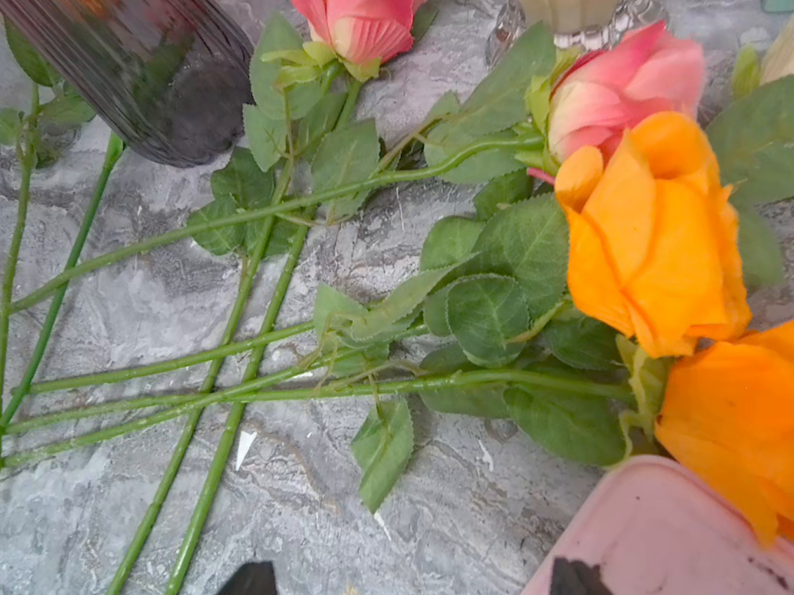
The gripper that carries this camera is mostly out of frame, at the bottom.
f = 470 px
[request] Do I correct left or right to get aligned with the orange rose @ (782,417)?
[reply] right
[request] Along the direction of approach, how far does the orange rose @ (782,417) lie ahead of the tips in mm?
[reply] 42
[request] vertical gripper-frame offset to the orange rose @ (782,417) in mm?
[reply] up 7
